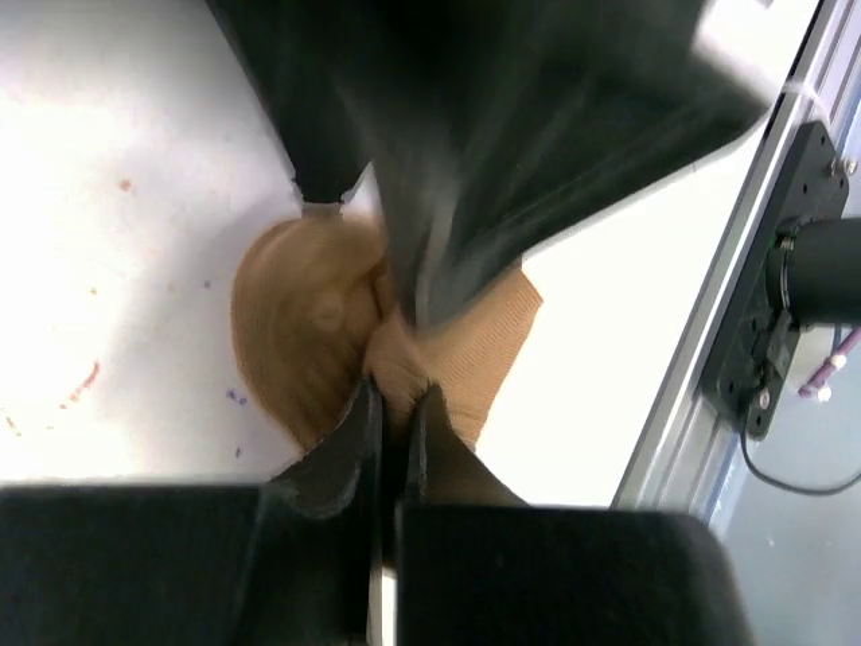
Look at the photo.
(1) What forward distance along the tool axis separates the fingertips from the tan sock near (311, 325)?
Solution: About 0.012 m
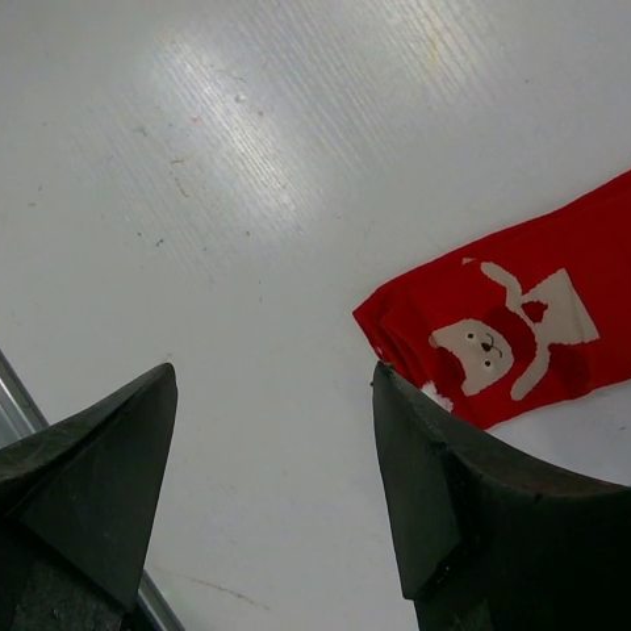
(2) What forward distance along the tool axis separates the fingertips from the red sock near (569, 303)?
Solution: About 0.076 m
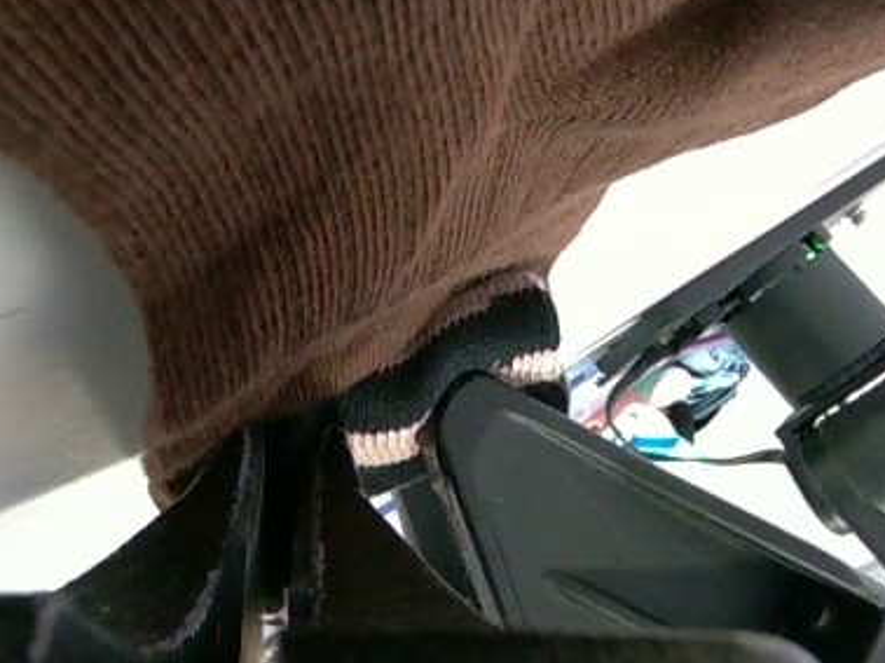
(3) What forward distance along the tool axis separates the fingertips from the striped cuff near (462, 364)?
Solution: About 0.010 m
